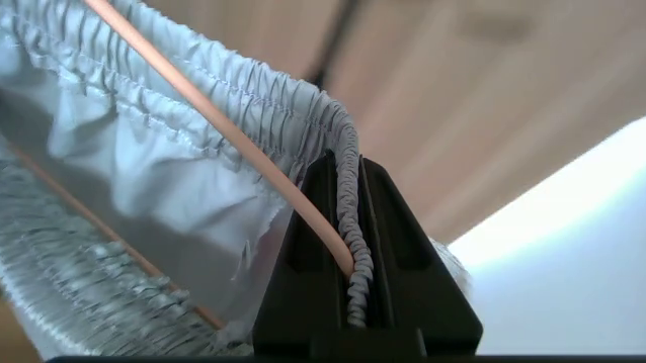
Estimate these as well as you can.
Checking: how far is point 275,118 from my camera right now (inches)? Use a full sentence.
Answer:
Seen from the camera, point 275,118 lies at a depth of 6.8 in.
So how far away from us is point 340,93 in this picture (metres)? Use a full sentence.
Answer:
Point 340,93 is at a depth of 0.733 m.
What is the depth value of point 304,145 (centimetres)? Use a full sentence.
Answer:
From where the picture was taken, point 304,145 is about 17.0 cm away.
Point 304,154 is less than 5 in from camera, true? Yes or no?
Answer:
no
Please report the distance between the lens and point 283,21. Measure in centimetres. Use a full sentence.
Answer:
Point 283,21 has a depth from the camera of 57.7 cm.
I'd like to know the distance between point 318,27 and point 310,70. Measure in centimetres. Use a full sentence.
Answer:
Going straight from point 318,27 to point 310,70 covers 9.7 cm.
